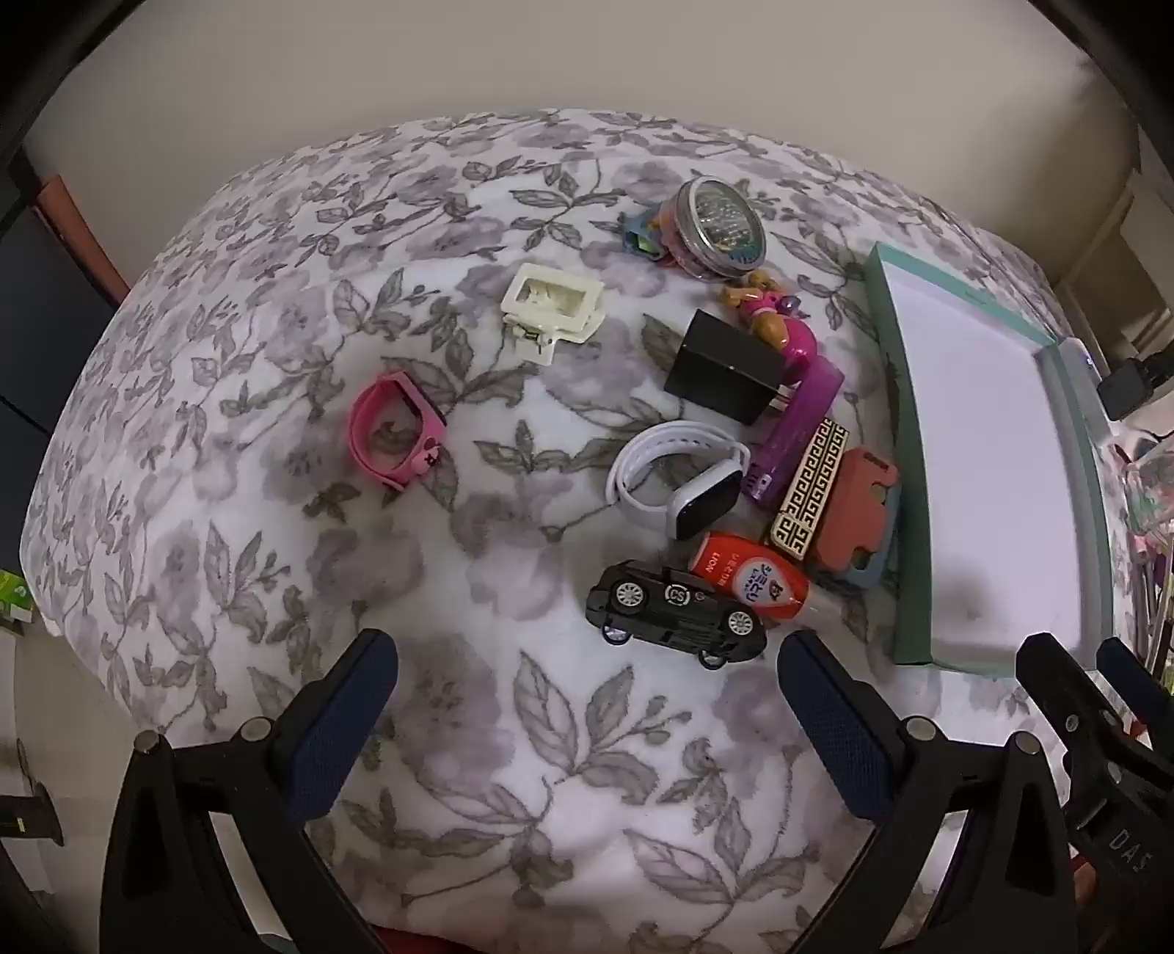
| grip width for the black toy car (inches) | 1.2 |
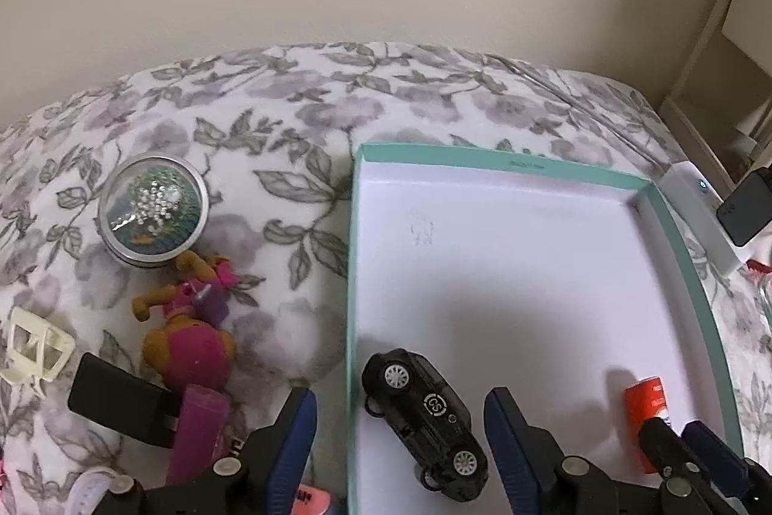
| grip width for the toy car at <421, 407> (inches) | 1.2 |
